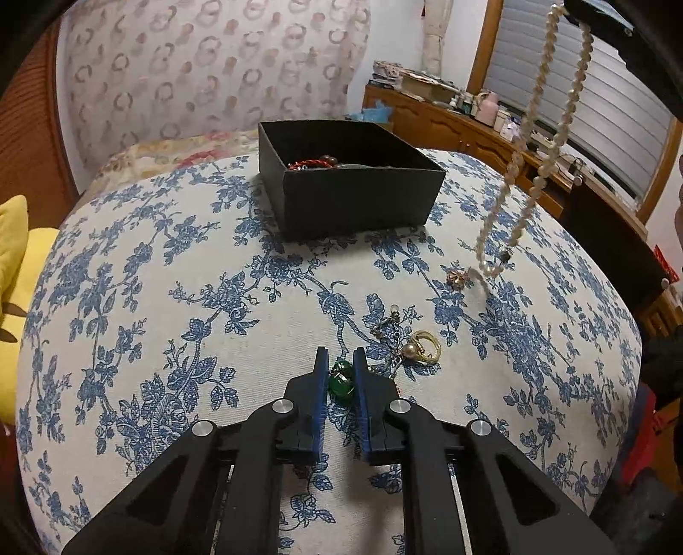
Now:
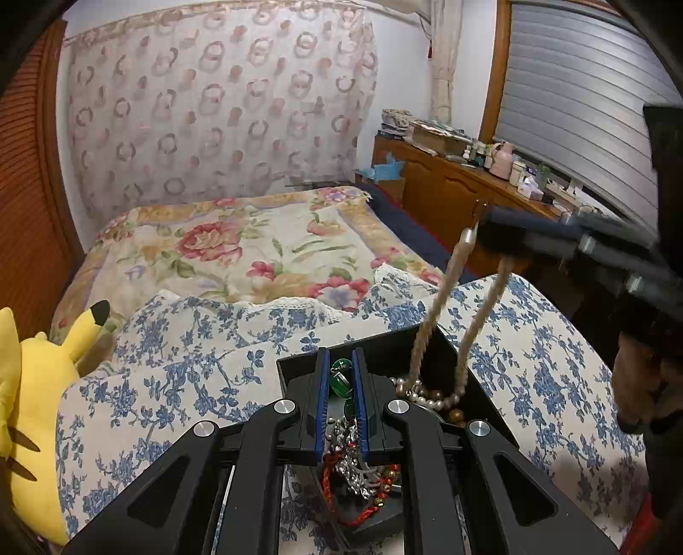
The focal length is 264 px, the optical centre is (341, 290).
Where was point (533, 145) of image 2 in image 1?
[520, 99]
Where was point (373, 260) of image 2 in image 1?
hidden
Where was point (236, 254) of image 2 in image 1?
hidden
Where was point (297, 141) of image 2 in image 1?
[289, 88]
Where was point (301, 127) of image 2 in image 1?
[293, 75]
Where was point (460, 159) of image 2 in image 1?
[446, 106]
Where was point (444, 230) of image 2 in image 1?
hidden
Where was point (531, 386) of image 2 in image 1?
[479, 203]
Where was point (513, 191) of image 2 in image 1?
[496, 135]
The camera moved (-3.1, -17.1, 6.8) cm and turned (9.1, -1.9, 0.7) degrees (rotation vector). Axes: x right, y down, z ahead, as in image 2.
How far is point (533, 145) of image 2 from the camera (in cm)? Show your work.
Same point in image 1: (520, 99)
Lens distortion: too large to triangulate
Depth by eye ≈ 118.2 cm
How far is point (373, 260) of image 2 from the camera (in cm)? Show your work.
Same point in image 1: hidden, so can't triangulate
Depth by eye ≈ 86.0 cm
